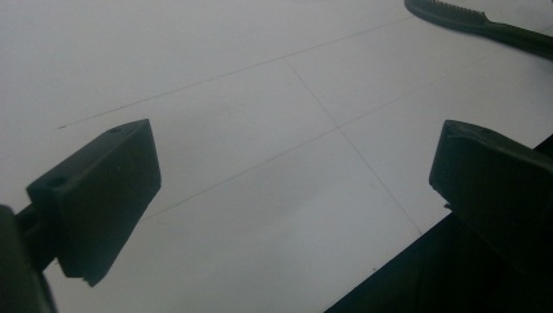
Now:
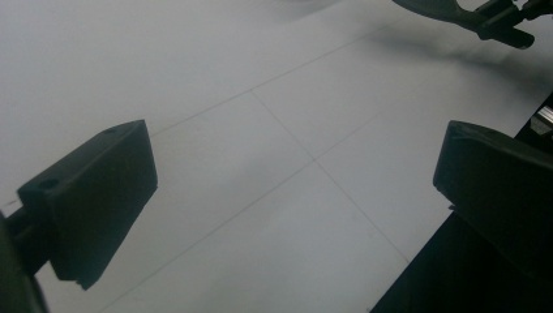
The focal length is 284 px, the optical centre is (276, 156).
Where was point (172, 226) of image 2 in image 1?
[198, 166]
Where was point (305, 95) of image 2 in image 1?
[336, 68]
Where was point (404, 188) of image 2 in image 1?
[426, 165]
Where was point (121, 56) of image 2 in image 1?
[167, 15]
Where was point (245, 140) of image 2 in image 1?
[273, 101]
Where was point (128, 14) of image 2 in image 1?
out of view
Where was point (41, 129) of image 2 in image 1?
[91, 70]
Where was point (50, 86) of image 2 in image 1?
[102, 34]
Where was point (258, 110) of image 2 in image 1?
[289, 76]
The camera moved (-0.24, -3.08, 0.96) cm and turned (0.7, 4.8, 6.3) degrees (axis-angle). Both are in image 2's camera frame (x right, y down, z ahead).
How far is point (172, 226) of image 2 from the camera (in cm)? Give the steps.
In image 1: (198, 166)
Lens distortion: small
Without the rotation = (198, 166) rotated by (-0.7, -4.8, -6.3) degrees = (174, 180)
Shift in y = 180 - 226 = -46 px
Pixels from centre = 180 - 156 = 24 px
Depth = (focal length * move down - pixels from centre * move ahead) / shift = (284 * (-3.08) - 24 * 0.96) / (-46) = (-874.72 - 23.04) / (-46) = -897.76 / (-46) = 19.5 cm
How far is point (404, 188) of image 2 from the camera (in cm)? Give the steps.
In image 1: (426, 165)
Lens distortion: small
Without the rotation = (426, 165) rotated by (-0.7, -4.8, -6.3) degrees = (397, 153)
Shift in y = 153 - 188 = -35 px
Pixels from centre = 153 - 156 = -3 px
Depth = (focal length * move down - pixels from centre * move ahead) / shift = (284 * (-3.08) - (-3) * 0.96) / (-35) = (-874.72 - (-2.88)) / (-35) = -871.84 / (-35) = 24.9 cm
